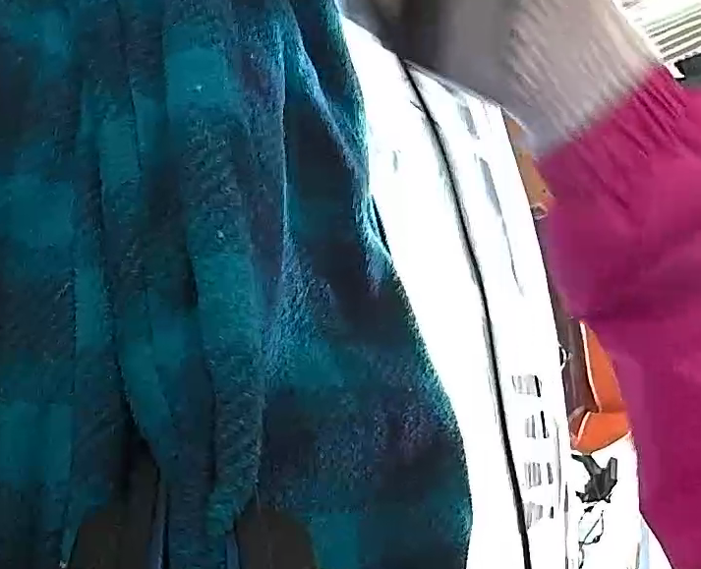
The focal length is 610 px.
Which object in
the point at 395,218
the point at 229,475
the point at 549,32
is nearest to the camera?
the point at 229,475

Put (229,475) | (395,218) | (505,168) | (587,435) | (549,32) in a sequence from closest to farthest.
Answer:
(229,475), (549,32), (395,218), (505,168), (587,435)

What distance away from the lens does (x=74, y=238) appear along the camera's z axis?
0.114 m

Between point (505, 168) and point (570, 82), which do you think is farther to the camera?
point (505, 168)

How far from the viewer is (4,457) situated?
0.095 meters

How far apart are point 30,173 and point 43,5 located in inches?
1.92

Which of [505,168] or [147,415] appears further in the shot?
[505,168]

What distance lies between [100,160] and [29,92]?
25 millimetres

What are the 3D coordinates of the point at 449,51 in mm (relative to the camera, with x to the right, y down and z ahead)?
(32, -67, 169)

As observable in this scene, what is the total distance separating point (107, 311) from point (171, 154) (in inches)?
1.38

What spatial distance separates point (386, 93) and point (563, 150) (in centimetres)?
22.0

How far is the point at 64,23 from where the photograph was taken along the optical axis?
0.128m

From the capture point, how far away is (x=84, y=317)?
10.7 centimetres

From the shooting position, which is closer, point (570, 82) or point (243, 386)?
point (243, 386)

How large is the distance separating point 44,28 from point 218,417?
0.101m

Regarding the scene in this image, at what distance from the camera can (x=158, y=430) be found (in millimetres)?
100

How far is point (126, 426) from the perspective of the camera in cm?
10.3

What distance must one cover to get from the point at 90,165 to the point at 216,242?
0.113 feet

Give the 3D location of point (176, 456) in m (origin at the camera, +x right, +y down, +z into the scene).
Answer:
(-0.029, 0.030, 0.099)

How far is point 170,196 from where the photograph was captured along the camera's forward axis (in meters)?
0.117

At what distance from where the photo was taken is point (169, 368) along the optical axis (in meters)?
0.105

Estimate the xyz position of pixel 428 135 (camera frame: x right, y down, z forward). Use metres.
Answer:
(0.056, -0.101, 0.408)

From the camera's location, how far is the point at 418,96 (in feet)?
1.376
